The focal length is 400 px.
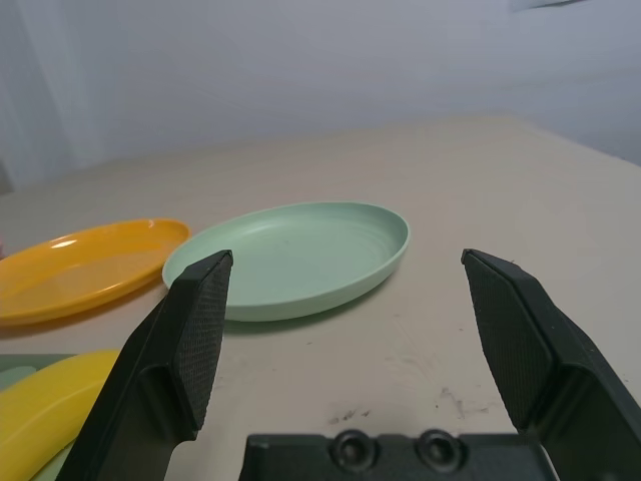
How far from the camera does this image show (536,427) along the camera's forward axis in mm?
84

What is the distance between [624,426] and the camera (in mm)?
67

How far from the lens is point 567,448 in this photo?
0.260ft

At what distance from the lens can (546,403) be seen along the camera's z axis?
0.266 feet
